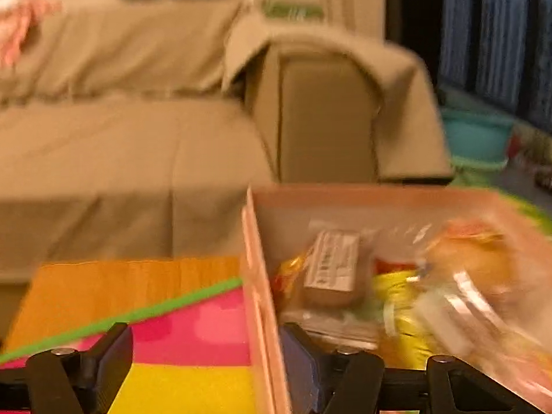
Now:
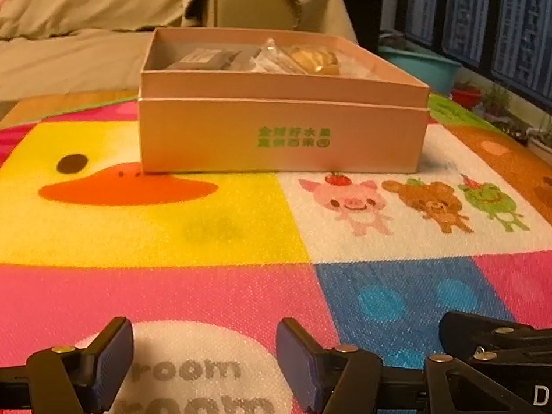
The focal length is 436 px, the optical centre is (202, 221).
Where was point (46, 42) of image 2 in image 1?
[68, 110]
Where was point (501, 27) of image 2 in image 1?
[539, 69]
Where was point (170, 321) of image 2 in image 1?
out of view
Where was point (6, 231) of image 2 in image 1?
out of view
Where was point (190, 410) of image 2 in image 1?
out of view
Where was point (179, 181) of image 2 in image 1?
out of view
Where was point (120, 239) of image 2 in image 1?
out of view
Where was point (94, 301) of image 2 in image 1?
out of view
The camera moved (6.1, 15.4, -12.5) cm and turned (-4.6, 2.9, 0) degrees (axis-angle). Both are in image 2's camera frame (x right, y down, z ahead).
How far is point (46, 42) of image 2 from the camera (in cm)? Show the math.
In image 1: (68, 110)
Lens distortion: too large to triangulate
Estimated depth ~ 109.1 cm
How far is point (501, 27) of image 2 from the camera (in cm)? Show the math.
In image 1: (539, 69)
Lens distortion: too large to triangulate
Estimated depth ~ 213.0 cm
